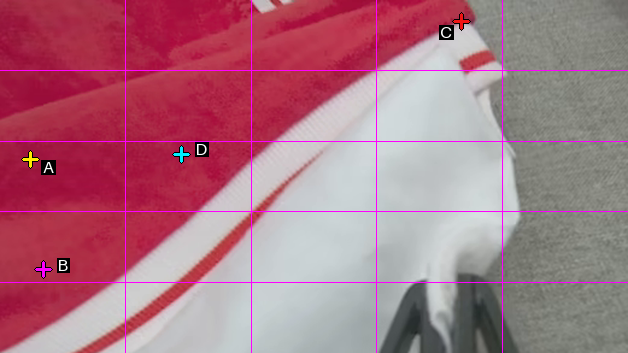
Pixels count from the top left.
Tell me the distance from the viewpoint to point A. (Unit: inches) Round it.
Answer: Approximately 6 inches.
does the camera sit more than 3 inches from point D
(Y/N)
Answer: Y.
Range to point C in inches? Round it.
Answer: Approximately 6 inches.
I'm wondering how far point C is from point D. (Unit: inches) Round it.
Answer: Approximately 3 inches.
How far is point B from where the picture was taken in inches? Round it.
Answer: Approximately 5 inches.
